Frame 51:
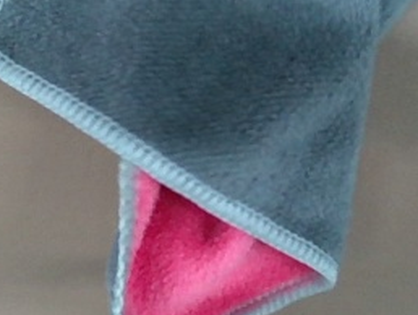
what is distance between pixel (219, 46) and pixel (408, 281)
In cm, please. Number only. 11.0
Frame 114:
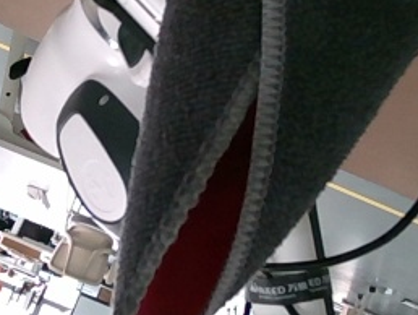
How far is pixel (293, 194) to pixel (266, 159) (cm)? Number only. 1.1
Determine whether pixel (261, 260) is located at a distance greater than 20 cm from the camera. No
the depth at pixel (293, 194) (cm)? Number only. 15.0
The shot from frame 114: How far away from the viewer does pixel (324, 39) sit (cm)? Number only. 14.5
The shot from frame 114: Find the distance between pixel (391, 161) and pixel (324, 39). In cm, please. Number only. 113.5
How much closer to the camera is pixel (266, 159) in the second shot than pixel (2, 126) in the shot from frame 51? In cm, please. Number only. 5.2
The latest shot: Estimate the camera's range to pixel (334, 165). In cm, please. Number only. 15.3
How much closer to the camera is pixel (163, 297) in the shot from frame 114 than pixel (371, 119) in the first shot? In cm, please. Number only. 4.4
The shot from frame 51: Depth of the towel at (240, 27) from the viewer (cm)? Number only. 18.3
